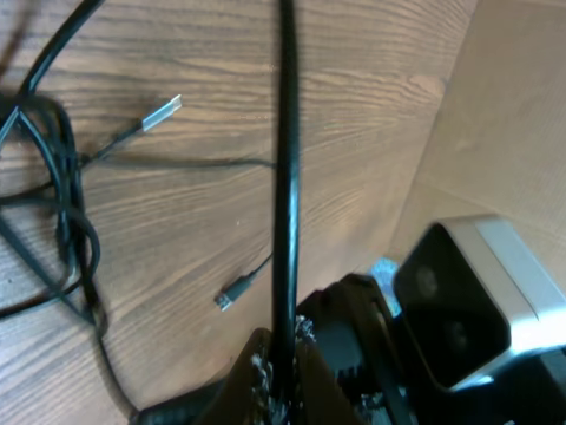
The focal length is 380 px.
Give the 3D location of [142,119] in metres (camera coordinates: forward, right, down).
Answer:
(0.229, -0.084, -0.055)

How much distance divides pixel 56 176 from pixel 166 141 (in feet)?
0.24

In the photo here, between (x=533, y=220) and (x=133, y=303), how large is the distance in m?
0.78

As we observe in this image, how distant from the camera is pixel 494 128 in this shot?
759mm

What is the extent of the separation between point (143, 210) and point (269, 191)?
0.15 m

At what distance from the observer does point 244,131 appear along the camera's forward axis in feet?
1.02

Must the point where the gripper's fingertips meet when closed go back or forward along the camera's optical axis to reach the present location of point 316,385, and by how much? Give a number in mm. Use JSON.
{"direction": "back", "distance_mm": 30}

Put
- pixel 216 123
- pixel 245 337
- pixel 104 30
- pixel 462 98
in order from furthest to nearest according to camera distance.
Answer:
pixel 462 98 > pixel 245 337 > pixel 216 123 > pixel 104 30

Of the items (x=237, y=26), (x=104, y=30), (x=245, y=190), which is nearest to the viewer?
(x=104, y=30)

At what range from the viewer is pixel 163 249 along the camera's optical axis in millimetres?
290

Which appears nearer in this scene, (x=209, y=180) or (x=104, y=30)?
(x=104, y=30)

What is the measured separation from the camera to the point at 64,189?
204 mm

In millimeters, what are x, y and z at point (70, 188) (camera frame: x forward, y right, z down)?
(207, -115, -13)

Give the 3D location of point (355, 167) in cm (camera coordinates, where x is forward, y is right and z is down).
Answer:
(54.5, 10.3, -6.5)

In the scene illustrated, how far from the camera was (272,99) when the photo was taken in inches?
12.75

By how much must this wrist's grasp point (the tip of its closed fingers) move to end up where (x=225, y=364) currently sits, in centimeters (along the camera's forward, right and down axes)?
(36.4, -6.9, 14.8)

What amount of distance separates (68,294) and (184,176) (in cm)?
10.6

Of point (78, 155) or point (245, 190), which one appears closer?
point (78, 155)

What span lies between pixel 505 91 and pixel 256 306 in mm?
638

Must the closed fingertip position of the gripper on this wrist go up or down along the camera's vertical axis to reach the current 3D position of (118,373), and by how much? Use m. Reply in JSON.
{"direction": "down", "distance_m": 0.094}

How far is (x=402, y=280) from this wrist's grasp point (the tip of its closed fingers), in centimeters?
6.3

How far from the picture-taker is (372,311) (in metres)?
0.16

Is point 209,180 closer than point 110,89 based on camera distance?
No

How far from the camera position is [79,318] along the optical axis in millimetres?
250

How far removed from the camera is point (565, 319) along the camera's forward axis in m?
0.10

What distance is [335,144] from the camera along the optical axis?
458 millimetres

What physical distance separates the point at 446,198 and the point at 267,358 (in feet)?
2.82
